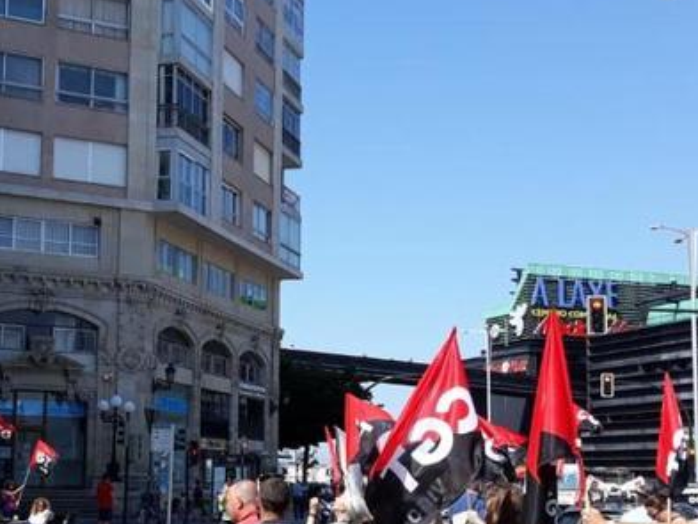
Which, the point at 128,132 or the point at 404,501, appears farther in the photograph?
the point at 128,132

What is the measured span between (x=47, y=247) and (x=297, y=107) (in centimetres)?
2182

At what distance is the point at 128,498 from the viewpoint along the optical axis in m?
42.6

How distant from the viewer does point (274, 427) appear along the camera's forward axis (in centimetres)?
5777

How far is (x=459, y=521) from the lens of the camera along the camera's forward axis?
10.9 meters

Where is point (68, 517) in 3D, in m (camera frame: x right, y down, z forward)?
(-6.80, 6.20, 29.85)

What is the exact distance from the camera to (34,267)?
44199 mm

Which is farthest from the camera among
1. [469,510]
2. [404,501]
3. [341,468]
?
[341,468]

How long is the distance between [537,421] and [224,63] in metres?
45.8

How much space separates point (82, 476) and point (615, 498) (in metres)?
26.0

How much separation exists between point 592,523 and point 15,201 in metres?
40.8

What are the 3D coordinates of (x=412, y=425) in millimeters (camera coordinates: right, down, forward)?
(341, 877, 6727)

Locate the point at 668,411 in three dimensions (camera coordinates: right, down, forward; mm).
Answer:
(3772, 1772, 15056)

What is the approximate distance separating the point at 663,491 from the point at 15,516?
20.8 m

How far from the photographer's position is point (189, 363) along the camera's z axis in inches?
1939

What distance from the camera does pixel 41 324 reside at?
1735 inches

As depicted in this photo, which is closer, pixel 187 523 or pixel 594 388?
pixel 187 523

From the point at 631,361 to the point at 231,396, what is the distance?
20.5 m

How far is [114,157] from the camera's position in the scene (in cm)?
4636

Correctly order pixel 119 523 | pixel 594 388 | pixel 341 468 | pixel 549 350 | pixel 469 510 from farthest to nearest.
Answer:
pixel 594 388 → pixel 119 523 → pixel 341 468 → pixel 469 510 → pixel 549 350

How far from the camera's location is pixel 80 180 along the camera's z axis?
1796 inches

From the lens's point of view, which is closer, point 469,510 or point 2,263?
point 469,510

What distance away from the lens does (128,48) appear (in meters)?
46.8
